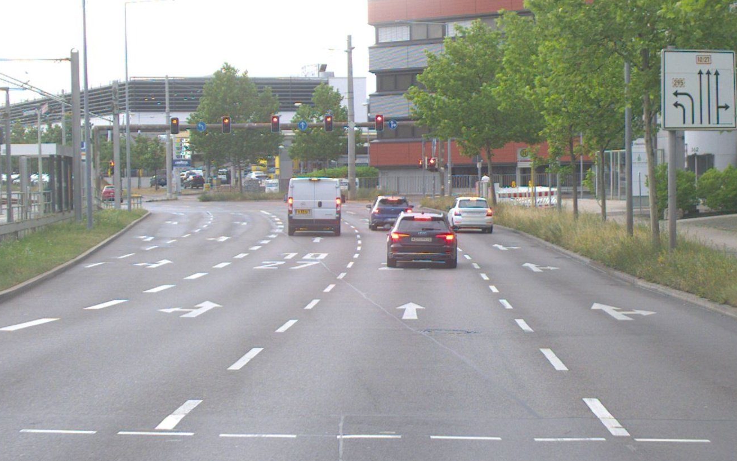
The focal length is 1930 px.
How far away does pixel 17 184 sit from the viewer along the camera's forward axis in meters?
56.6

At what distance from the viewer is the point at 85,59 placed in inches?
3061

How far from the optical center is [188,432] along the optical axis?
13.6m

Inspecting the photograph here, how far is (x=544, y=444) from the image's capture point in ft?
44.4

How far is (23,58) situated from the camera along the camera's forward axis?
78.2 meters

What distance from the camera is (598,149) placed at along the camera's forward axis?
75925 mm

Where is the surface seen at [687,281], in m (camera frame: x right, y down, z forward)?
(5.98, 0.95, 36.11)

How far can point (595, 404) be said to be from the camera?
52.3 ft

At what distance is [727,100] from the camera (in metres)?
42.6

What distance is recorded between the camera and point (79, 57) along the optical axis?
256 feet

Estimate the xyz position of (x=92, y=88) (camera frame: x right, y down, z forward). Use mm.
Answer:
(-11167, -5679, 77966)

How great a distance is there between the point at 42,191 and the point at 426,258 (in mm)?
20206

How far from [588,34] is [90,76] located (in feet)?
123

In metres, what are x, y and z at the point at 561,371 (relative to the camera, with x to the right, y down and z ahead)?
(1.90, 1.38, 18.99)

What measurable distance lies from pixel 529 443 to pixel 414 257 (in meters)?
35.1

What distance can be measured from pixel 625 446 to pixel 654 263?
3164 cm
